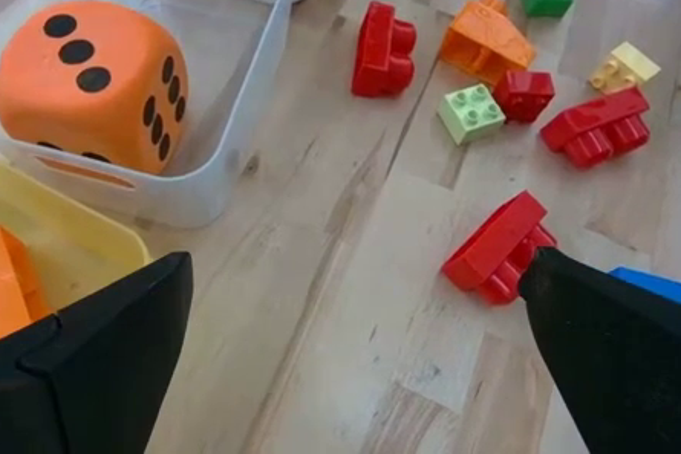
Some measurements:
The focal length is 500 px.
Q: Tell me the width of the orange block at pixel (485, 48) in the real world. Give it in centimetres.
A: about 6.3 cm
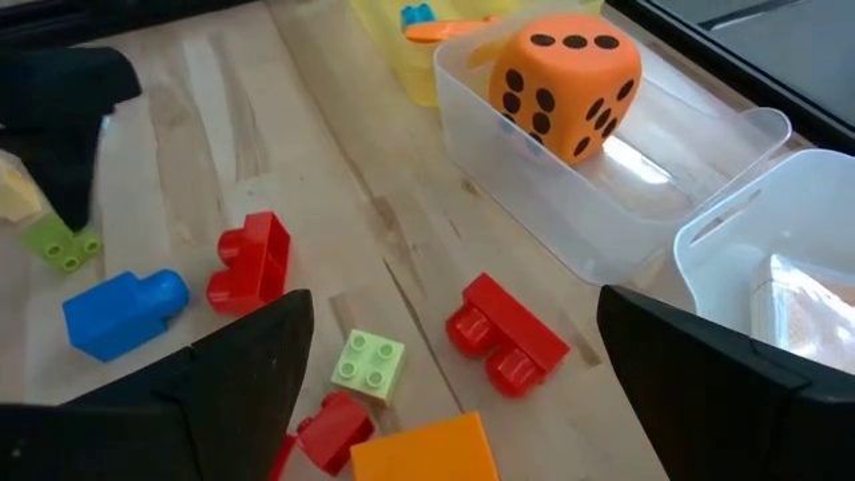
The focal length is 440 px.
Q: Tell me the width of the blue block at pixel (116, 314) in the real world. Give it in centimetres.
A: about 4.1 cm
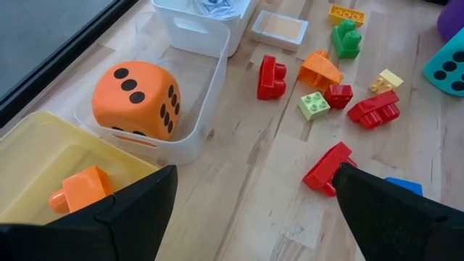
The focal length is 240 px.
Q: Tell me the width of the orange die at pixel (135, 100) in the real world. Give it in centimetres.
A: about 9.7 cm
